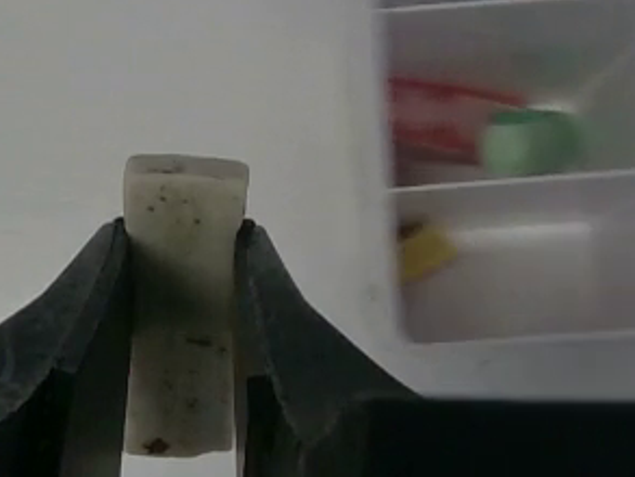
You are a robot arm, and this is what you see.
What's the range from the camera to pixel (629, 150) in centimeters? Reply in plain English. Depth: 32.4cm.
what is distance between pixel (618, 235) and pixel (150, 189)
Answer in centimeters. Reply in plain English. The distance is about 25.6cm.
What's the range from the camera to pixel (211, 354) in centimeters? Reply in plain English. It's about 9.0cm away.
Depth ordering question: pixel (150, 189) in front of pixel (430, 215) relative to the camera? yes
What depth does the camera see pixel (558, 42) at in centimeters? Reply in plain English. About 28.6cm from the camera.
